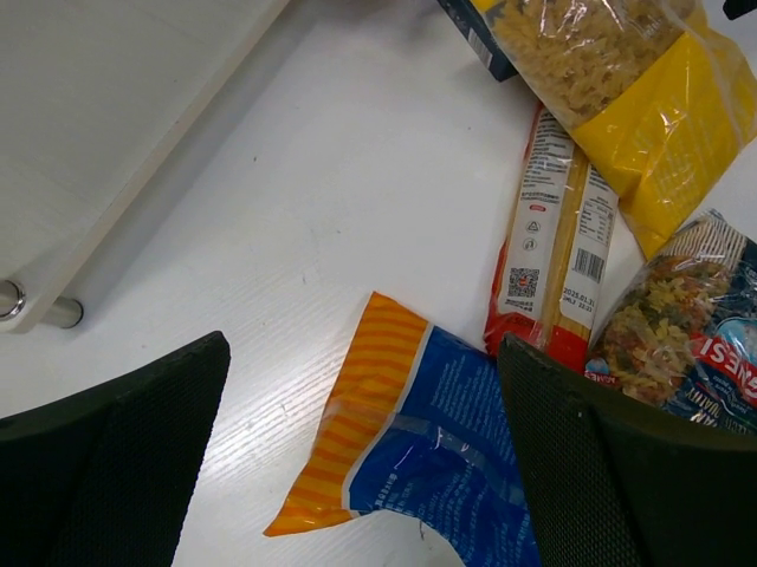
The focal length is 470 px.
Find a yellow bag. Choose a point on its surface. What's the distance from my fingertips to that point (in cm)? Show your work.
Where the fingertips would meet: at (359, 339), depth ≈ 14.9 cm
Yellow bag: at (651, 89), depth ≈ 33.1 cm
Ahead = object depth - fingertip depth = 33.1 - 14.9 = 18.2 cm
Right of the fingertips ≈ 20.3 cm
Down from the fingertips ≈ -16.0 cm
Distance = √(ahead² + right² + down²) = √(18.2² + 20.3² + (-16.0)²) = 31.6 cm
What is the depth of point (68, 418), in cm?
7.9
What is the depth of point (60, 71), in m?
0.359
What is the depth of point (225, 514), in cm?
35.0
